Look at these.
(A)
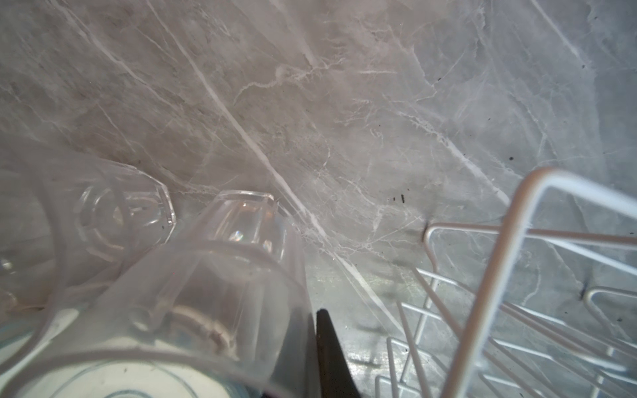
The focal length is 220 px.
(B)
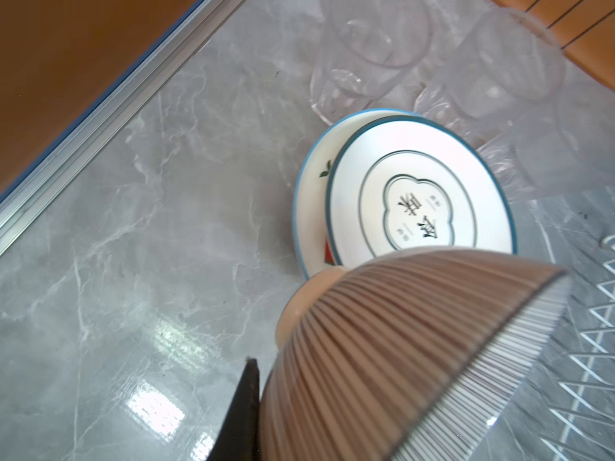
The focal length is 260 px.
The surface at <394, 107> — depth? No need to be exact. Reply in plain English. The depth is 30 centimeters.
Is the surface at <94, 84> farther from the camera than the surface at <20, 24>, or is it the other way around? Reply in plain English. The surface at <94, 84> lies farther out.
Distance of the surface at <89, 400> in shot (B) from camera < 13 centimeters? No.
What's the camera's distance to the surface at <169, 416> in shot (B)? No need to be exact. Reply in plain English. Roughly 19 centimeters.
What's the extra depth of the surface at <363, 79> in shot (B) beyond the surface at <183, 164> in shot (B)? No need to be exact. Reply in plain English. Roughly 7 centimeters farther from the camera.
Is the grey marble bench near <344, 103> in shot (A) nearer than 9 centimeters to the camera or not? No.
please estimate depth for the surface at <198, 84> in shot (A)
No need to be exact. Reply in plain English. The surface at <198, 84> in shot (A) sits about 16 centimeters away.
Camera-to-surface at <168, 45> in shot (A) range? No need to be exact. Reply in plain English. Approximately 15 centimeters.
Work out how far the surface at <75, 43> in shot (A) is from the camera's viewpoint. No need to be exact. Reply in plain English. That's 15 centimeters.
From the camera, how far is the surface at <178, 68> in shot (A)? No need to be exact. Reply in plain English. About 16 centimeters from the camera.
